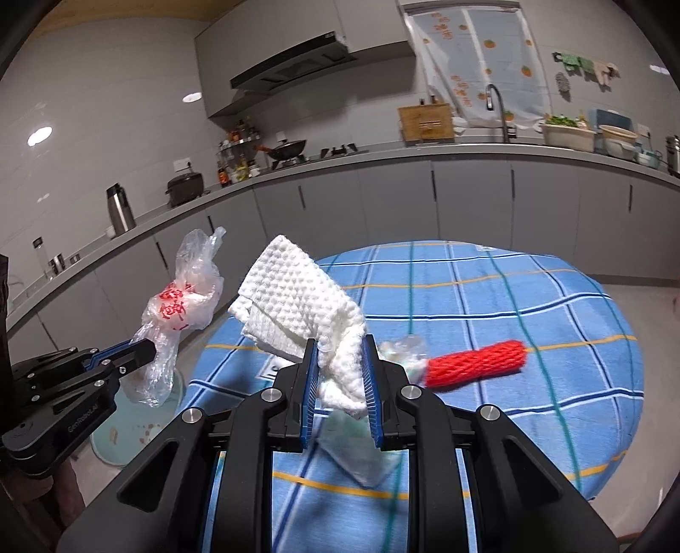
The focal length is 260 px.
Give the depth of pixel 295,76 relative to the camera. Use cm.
164.3 centimeters
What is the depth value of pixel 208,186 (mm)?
2016 millimeters
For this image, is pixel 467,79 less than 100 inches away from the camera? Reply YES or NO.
YES
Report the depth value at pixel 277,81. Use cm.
166.4 centimeters
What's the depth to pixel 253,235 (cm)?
182.7 centimeters
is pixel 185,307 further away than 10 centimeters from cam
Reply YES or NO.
YES
